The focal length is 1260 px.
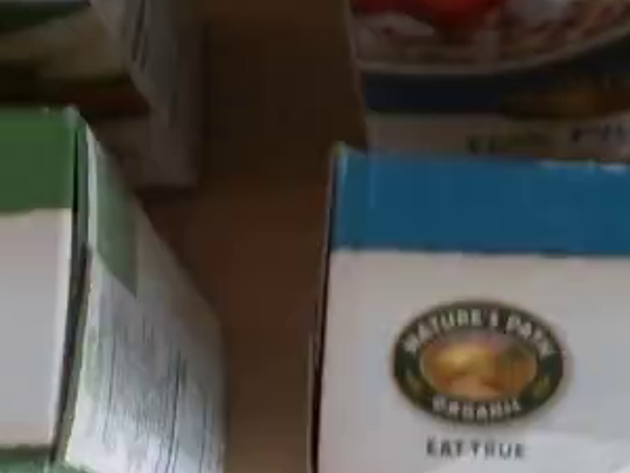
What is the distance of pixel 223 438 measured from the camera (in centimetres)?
40.9

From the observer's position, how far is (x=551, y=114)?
0.354 meters

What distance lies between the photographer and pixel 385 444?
0.691ft

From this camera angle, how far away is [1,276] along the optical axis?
0.224 metres

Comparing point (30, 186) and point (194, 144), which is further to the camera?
point (194, 144)

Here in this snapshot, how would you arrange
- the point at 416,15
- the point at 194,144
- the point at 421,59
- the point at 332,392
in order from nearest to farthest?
the point at 332,392 → the point at 416,15 → the point at 421,59 → the point at 194,144

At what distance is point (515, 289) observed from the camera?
21.5cm

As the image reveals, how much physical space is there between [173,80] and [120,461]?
16.2 cm

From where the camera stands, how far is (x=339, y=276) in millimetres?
220

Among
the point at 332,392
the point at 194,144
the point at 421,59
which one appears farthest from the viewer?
the point at 194,144

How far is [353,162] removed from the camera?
0.226 m

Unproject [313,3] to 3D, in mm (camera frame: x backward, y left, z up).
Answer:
(-453, 0, 82)

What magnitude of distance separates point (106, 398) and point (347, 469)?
5.6 centimetres

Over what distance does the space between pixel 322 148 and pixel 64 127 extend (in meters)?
0.211

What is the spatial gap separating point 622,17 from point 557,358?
11.7 cm

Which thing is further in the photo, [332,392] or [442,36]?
[442,36]

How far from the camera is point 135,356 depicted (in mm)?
268

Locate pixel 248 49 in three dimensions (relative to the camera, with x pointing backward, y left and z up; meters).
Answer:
(-0.449, 0.023, 0.065)

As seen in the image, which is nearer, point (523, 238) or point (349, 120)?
point (523, 238)

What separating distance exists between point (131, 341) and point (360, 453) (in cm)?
7.1

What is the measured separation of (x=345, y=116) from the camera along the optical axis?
1.438ft

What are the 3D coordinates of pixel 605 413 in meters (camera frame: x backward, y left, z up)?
(-0.208, -0.049, -0.029)

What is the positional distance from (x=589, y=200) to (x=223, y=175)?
232 millimetres
